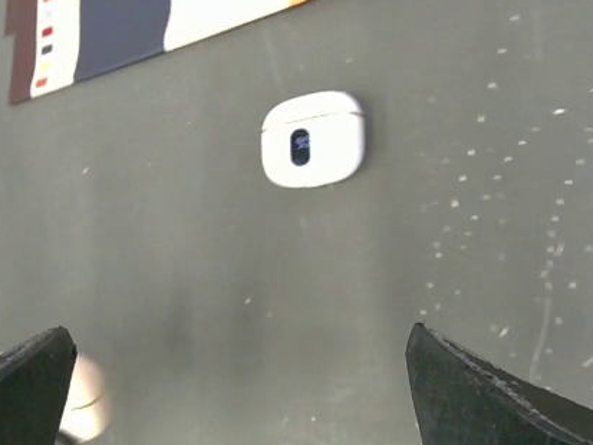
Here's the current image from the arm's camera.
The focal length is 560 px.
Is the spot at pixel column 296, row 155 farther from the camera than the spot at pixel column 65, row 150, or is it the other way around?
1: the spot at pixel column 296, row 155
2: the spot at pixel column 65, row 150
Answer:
2
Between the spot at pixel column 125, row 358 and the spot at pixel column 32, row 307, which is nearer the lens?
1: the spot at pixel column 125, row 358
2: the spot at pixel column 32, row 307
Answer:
1
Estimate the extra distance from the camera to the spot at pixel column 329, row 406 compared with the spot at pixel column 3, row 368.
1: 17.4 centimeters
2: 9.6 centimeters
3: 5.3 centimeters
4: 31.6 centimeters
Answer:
1
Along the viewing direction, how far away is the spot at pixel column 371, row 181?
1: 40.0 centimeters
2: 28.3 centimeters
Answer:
2
